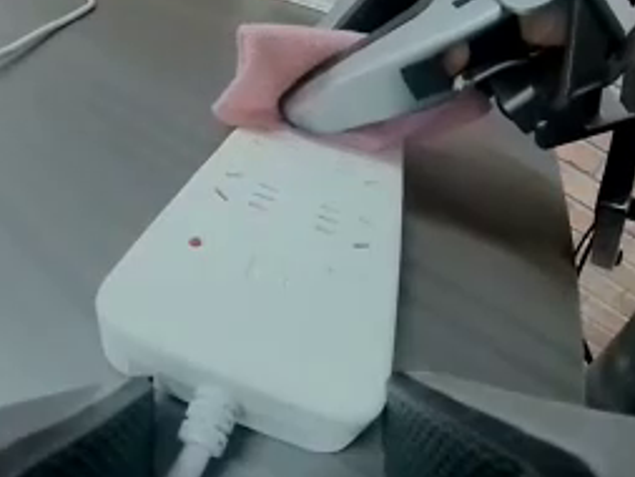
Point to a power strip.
column 264, row 272
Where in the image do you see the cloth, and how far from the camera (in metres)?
column 264, row 69, 0.16 metres
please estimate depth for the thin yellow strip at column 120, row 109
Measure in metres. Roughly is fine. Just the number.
not visible
